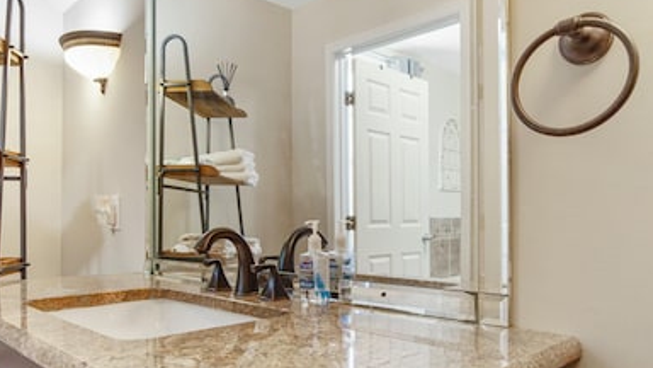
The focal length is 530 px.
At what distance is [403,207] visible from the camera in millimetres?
1049

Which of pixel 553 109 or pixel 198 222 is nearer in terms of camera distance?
pixel 553 109

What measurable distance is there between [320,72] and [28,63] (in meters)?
1.77

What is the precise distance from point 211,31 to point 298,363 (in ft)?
3.96

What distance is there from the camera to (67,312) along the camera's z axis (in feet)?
3.93

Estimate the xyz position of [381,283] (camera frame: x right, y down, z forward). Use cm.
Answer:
(11, 21, 108)

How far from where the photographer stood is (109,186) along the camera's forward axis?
2106mm

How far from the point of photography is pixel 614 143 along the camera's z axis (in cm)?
79

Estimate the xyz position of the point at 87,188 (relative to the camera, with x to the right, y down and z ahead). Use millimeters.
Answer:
(-1048, 21, 2268)

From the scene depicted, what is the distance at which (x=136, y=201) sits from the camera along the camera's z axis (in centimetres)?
195

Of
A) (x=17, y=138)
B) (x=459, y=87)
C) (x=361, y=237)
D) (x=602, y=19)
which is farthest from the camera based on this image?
(x=17, y=138)

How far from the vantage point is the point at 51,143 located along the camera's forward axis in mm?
2454

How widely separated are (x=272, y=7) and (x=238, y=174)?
1.47 feet

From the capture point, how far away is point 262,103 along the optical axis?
1414 mm

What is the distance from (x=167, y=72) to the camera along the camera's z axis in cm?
175

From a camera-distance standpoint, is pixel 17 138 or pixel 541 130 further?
pixel 17 138

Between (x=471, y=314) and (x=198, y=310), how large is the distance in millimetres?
658

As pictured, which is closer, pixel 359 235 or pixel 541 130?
pixel 541 130

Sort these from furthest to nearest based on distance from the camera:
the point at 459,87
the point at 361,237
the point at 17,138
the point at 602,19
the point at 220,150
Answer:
1. the point at 17,138
2. the point at 220,150
3. the point at 361,237
4. the point at 459,87
5. the point at 602,19

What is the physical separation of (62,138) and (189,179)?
119cm

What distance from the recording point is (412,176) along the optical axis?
1037 mm

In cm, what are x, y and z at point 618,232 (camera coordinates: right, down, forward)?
(42, 7, 78)

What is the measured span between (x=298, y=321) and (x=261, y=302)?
0.72 feet
